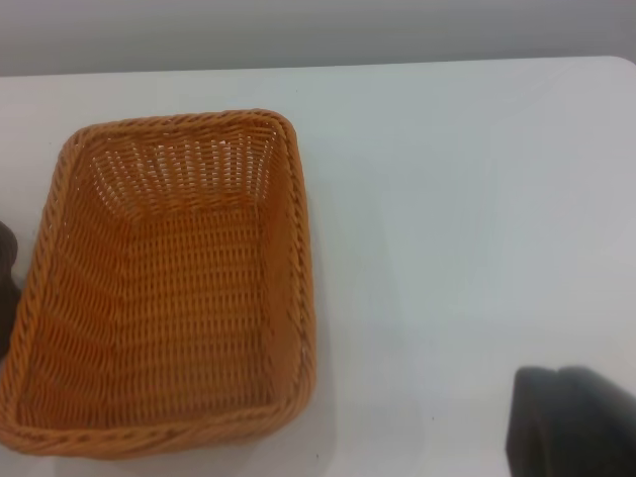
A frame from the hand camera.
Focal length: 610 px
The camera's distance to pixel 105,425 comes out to 18 in.
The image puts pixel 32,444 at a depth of 14 in.
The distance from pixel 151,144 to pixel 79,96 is 9 in.
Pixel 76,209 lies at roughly 20 in from the camera.
